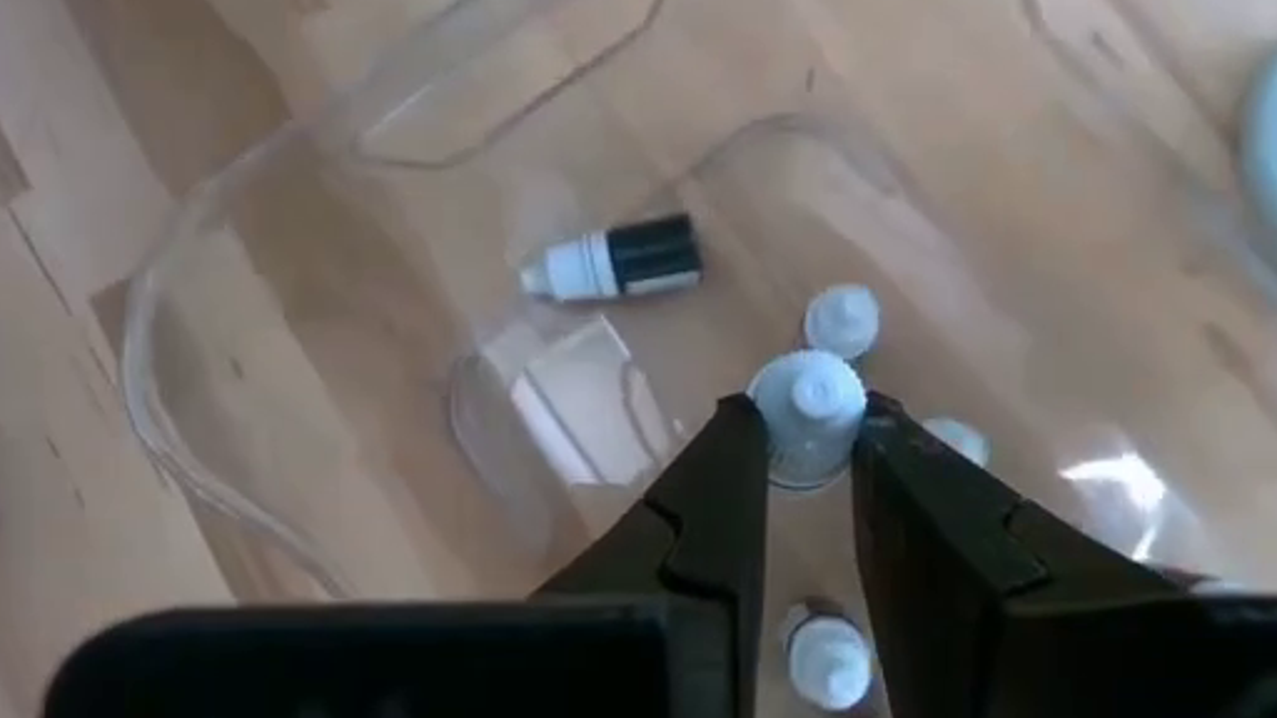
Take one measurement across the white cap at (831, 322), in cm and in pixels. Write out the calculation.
Physical size ≈ 1.8 cm
Edge pixels: (804, 322), (879, 322)
Size in the image = 879 - 804 = 75 px
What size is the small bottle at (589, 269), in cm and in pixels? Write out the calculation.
Physical size ≈ 4.8 cm
Edge pixels: (523, 283), (696, 248)
Size in the image = √((696 - 523)² + (283 - 248)²) = 177 px
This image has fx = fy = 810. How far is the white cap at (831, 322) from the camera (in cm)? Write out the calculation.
Distance = focal length · physical size / size in the image = 810 · 1.8 / 75 = 19.4 cm
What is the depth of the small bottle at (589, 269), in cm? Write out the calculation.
Distance = focal length · physical size / size in the image = 810 · 4.8 / 177 = 22.0 cm
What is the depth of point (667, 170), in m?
0.245
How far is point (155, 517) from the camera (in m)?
0.218
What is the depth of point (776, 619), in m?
0.217
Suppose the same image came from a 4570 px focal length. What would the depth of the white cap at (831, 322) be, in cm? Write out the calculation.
Distance = focal length · physical size / size in the image = 4570 · 1.8 / 75 = 109.7 cm
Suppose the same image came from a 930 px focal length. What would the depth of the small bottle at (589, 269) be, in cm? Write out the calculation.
Distance = focal length · physical size / size in the image = 930 · 4.8 / 177 = 25.2 cm
